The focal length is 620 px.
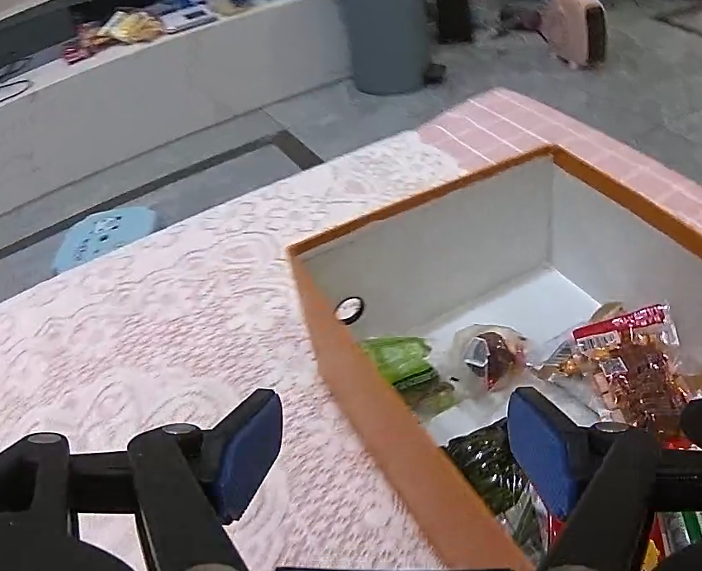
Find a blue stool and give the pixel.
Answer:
(102, 235)

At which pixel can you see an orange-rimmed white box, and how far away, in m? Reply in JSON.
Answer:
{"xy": [625, 197], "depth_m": 0.373}

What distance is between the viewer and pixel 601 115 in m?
1.502

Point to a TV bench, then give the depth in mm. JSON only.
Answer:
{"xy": [60, 74], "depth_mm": 1507}

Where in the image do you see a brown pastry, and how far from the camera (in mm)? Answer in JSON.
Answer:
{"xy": [491, 354], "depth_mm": 385}

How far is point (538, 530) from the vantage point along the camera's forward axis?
0.269m

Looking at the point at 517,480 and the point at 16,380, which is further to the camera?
the point at 16,380

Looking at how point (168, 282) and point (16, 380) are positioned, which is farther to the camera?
point (168, 282)

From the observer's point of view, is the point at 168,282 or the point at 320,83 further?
the point at 320,83

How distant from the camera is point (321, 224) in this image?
583mm

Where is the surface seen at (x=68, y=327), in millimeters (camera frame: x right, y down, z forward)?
(-260, 40, 527)

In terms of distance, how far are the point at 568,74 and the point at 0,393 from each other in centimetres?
173.8

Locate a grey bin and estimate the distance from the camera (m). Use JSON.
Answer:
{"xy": [382, 21], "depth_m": 1.609}

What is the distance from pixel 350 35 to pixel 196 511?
1786 mm

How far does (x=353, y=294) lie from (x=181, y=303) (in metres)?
0.186

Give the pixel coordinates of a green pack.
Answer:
[398, 359]

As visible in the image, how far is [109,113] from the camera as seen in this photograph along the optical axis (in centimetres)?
158.7

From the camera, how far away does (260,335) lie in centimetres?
48.3

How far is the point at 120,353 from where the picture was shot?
0.492 m

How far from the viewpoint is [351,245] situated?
39.2 cm

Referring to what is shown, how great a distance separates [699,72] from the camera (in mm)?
1654

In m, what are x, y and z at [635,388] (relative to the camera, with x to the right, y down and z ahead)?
(0.162, 0.061, 0.326)

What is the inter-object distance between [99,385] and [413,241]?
27.4 centimetres
